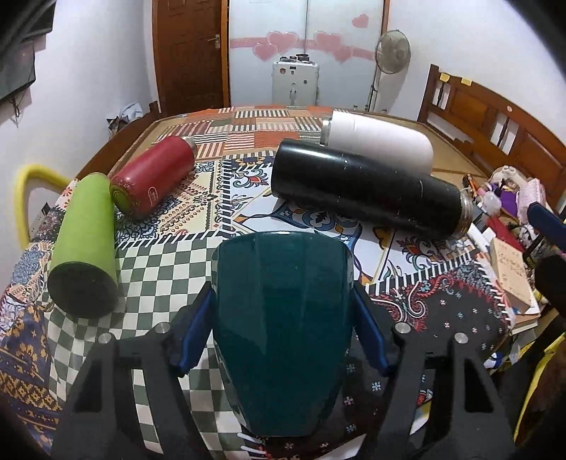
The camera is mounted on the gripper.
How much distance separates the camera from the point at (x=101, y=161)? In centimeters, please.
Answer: 56.7 cm
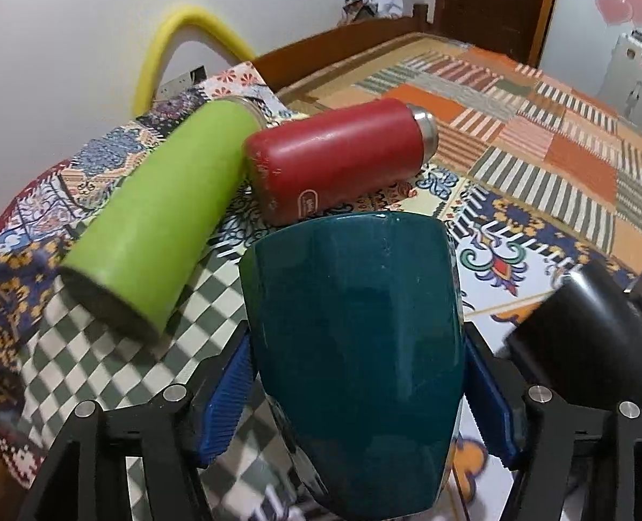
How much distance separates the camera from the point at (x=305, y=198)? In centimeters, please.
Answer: 18.4 cm
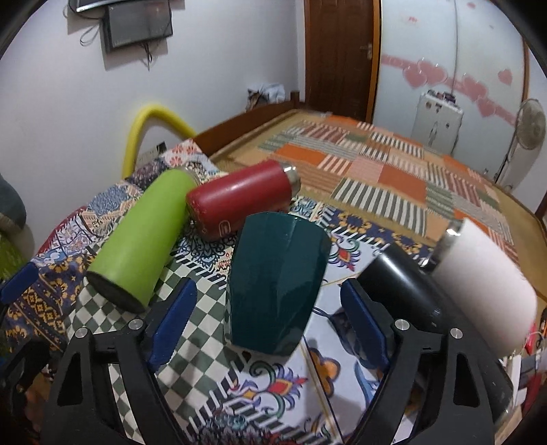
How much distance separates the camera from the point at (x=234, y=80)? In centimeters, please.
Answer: 141.8 cm
